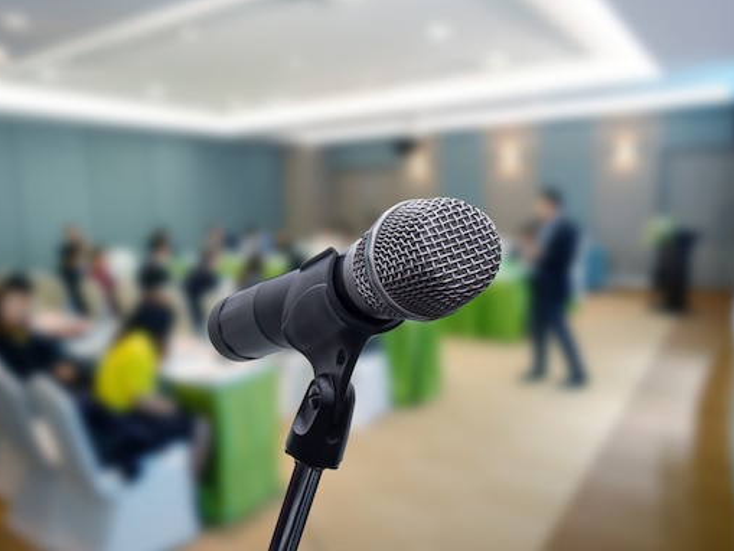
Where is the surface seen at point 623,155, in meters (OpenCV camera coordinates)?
(4.23, -1.98, 8.64)

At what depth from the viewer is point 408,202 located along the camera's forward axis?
441mm

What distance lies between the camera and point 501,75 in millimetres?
6479

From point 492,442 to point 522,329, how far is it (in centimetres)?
263

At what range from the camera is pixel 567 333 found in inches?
163

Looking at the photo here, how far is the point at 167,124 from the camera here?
337 inches

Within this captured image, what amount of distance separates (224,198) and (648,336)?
773 centimetres

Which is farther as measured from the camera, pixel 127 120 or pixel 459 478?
pixel 127 120

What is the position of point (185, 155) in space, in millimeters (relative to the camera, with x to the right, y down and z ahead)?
(-3374, -2235, 9635)

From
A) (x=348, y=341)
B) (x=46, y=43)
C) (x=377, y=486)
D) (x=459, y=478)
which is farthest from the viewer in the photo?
(x=46, y=43)

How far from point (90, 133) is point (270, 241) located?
3.43 m

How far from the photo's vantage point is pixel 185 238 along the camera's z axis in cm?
970

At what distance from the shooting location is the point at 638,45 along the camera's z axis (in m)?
4.68

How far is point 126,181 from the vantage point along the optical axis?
28.9 feet

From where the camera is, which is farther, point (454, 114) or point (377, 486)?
point (454, 114)

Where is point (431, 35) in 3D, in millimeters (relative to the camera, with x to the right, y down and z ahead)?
(589, -2180, 4739)

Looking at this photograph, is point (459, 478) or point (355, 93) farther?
point (355, 93)

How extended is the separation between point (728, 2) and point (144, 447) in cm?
422

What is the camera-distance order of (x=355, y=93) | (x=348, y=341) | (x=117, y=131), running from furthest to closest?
(x=117, y=131) → (x=355, y=93) → (x=348, y=341)

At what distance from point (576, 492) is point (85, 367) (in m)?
2.63

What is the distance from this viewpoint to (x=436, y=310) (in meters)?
0.43

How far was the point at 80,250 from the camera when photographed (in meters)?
5.79

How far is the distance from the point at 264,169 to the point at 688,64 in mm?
7783
